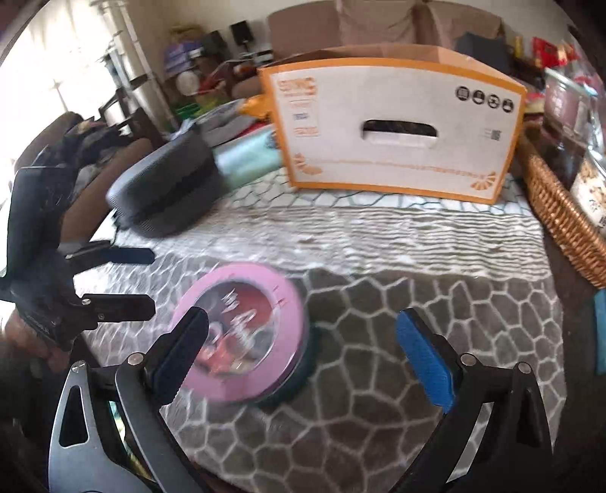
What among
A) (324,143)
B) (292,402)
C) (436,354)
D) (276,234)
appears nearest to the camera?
(436,354)

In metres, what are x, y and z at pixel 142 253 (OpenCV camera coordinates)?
(-0.168, 0.010, 0.204)

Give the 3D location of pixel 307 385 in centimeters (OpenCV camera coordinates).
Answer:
(0.4, 10.7, 15.4)

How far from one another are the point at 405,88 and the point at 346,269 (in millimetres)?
178

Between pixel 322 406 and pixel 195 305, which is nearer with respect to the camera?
pixel 322 406

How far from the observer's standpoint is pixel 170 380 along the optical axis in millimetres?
66

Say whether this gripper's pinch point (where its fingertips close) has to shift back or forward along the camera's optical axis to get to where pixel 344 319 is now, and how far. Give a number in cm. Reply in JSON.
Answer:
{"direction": "forward", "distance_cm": 5.3}

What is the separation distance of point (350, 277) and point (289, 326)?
0.09 metres

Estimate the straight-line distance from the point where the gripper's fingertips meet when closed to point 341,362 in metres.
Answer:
0.07

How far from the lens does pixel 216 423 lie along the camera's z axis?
141mm

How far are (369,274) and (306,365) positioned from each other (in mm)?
95

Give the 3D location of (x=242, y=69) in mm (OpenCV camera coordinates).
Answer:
(-396, -1165, 1212)

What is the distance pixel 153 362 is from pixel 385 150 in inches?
9.86

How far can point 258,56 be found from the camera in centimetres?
128.4

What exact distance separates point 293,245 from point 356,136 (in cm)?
13.2

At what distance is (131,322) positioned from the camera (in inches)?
8.80

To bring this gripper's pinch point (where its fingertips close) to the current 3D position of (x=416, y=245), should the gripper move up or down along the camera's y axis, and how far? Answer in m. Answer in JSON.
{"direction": "up", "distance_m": 0.034}

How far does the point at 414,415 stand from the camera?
0.388 ft

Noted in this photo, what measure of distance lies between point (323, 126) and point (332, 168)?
0.173 feet

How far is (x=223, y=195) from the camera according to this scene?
0.34 meters

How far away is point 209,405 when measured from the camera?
0.15m

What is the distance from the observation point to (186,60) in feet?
4.42

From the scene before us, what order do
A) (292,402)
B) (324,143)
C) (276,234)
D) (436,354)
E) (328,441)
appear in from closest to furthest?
(436,354) < (328,441) < (292,402) < (324,143) < (276,234)

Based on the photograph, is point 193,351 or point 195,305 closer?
point 193,351

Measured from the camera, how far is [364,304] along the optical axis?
0.19 metres

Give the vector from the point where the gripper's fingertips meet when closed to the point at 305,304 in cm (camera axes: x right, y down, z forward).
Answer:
(0.2, 1.6, 7.0)

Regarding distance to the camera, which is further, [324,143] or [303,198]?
[303,198]
